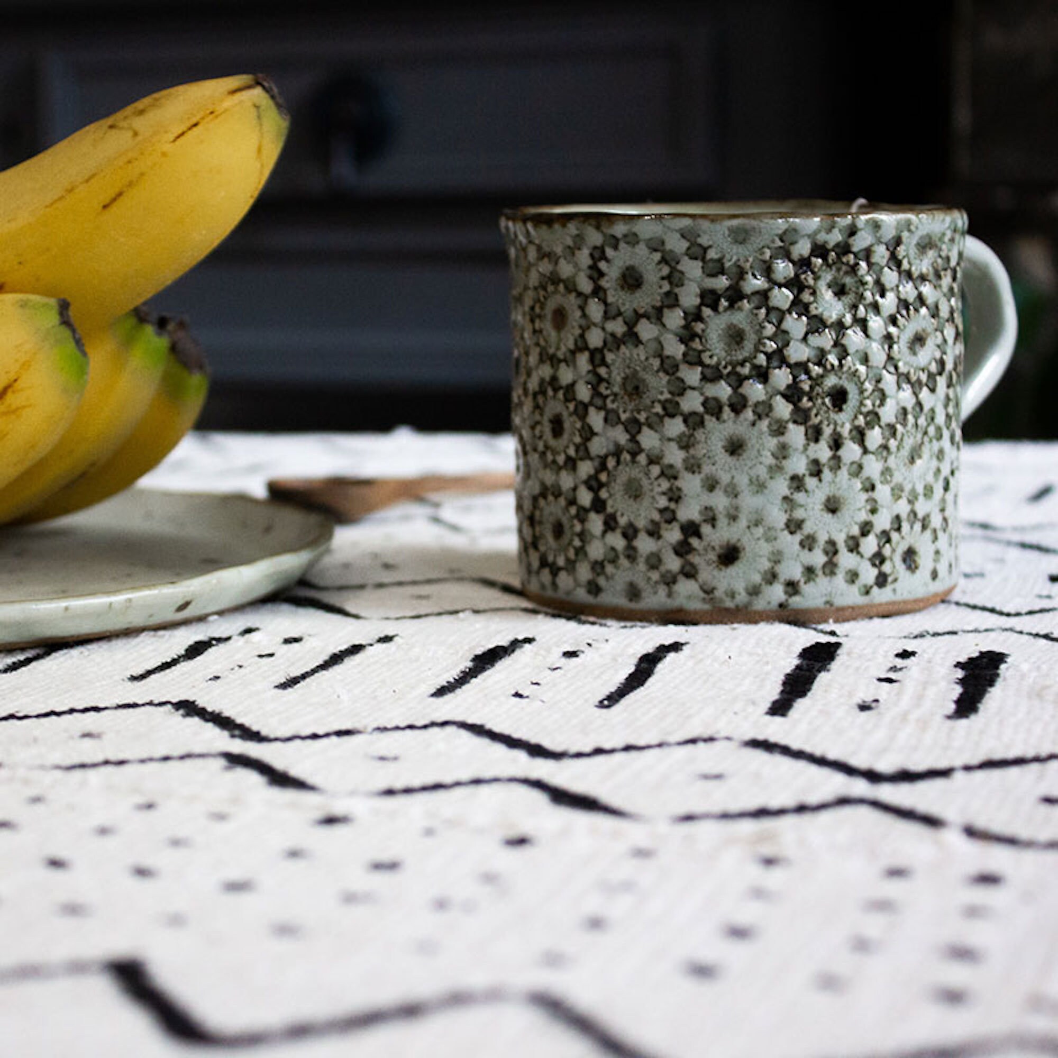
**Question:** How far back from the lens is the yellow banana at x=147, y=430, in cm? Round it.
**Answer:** around 49 cm

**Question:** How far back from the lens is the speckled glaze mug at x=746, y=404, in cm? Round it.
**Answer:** around 41 cm

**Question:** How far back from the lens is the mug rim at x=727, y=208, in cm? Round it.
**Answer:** around 46 cm

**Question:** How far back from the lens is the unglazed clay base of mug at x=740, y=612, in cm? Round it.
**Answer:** around 42 cm

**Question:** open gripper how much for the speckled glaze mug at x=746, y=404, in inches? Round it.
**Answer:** around 3 in

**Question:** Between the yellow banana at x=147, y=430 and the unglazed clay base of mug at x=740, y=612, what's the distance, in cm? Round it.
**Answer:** around 15 cm

